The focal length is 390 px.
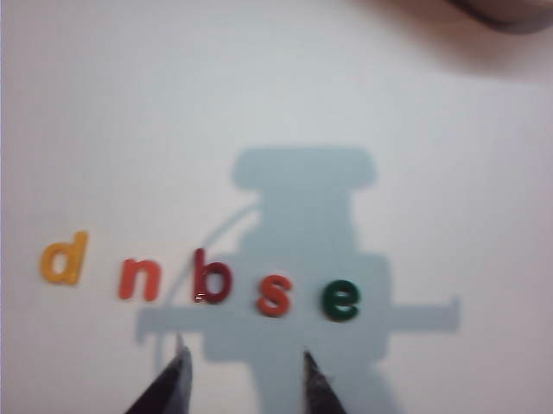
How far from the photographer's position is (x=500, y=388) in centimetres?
23.7

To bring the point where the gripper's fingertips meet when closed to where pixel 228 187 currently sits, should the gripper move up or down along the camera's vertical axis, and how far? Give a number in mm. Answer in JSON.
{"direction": "up", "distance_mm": 49}

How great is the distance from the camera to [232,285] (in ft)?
0.782

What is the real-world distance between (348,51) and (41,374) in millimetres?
274

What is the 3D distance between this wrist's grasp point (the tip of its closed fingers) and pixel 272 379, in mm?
155

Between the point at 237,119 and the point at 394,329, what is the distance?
6.38 inches

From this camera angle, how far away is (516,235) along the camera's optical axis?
245mm

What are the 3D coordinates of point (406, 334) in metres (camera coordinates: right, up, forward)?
(0.076, -0.078, 0.239)

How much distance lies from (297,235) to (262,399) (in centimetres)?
9.9

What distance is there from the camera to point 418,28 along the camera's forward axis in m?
0.256

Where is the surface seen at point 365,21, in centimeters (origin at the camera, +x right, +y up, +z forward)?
(5.5, 12.0, 25.6)

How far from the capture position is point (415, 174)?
0.248 m

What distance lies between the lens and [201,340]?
237mm

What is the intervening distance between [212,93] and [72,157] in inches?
3.77

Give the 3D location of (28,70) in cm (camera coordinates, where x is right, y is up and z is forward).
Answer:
(-16.1, 8.6, 25.1)

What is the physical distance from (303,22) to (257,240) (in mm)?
144

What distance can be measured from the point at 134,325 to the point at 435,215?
0.196 meters

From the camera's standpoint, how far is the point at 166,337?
9.32 inches

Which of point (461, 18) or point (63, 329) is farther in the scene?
point (461, 18)

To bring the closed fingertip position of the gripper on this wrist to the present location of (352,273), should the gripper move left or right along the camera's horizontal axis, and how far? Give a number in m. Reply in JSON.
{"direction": "right", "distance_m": 0.053}

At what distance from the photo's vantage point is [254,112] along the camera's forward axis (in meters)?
0.250

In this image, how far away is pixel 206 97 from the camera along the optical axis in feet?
0.822

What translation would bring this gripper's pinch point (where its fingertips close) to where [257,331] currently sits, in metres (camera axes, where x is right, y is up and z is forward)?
(-0.005, -0.039, 0.142)
